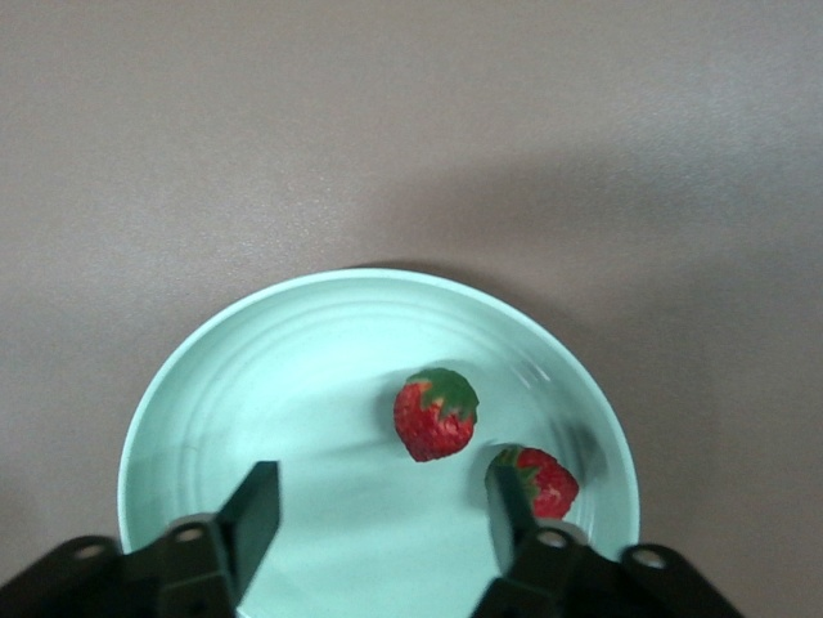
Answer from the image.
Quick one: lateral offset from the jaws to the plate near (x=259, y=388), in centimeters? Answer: Just about 5.3 centimeters left.
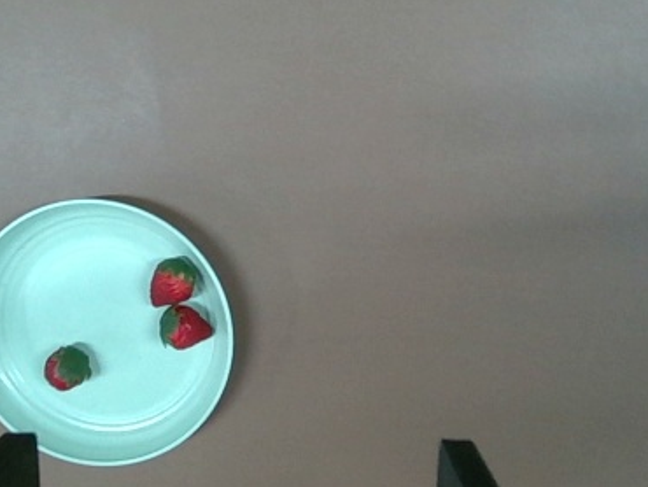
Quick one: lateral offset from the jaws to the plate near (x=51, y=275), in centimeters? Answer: Just about 15.9 centimeters left.
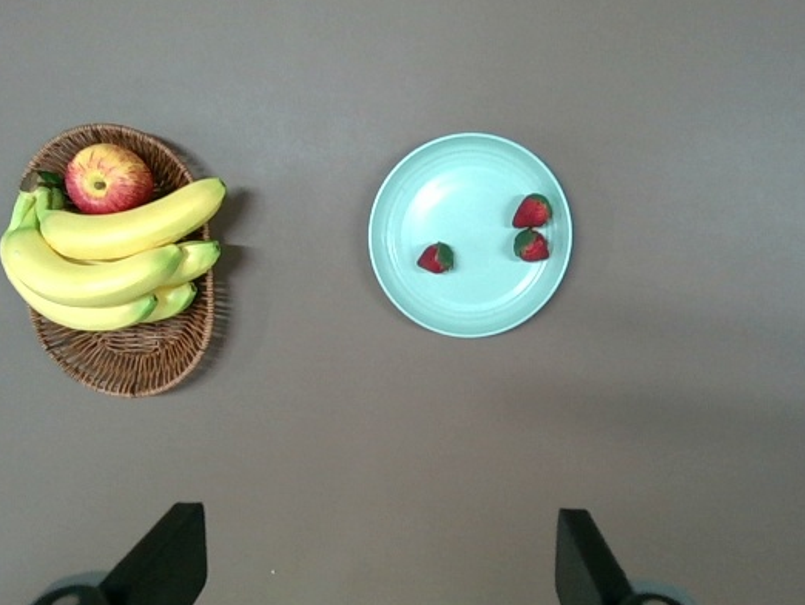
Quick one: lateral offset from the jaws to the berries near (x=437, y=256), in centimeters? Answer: Just about 2.7 centimeters right.
